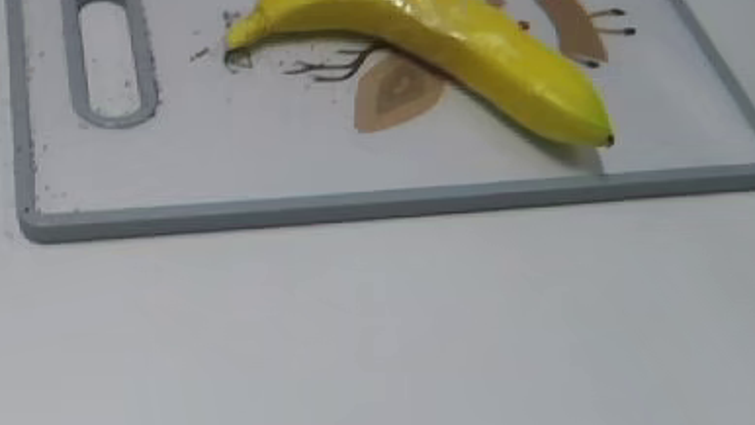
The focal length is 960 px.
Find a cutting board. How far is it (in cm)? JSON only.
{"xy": [145, 134], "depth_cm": 44.9}
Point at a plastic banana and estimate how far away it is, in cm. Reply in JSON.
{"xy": [398, 4], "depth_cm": 46.3}
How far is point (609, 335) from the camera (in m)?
0.403
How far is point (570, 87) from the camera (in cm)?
43.4
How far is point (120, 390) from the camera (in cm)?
37.7
